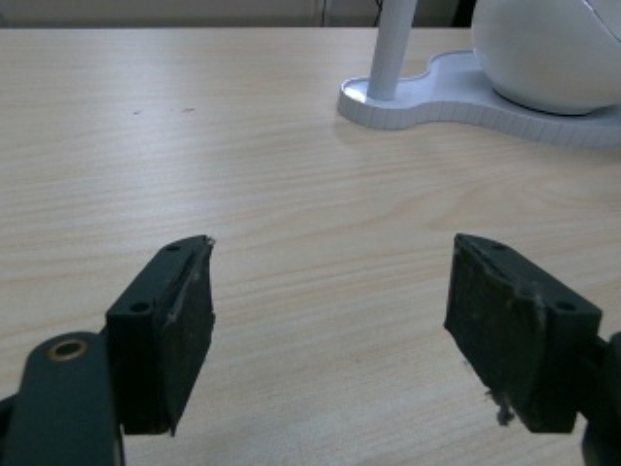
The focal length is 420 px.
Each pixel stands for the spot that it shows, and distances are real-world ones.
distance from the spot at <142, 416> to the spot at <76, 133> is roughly twenty-two centimetres
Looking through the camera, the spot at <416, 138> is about twenty-eight centimetres away.
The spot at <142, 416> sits seven centimetres from the camera.
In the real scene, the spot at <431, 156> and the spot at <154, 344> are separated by twenty-four centimetres, point to point.
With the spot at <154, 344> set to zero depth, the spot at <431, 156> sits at twenty centimetres.
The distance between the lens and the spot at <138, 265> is seventeen centimetres.
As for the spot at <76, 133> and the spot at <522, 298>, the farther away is the spot at <76, 133>.
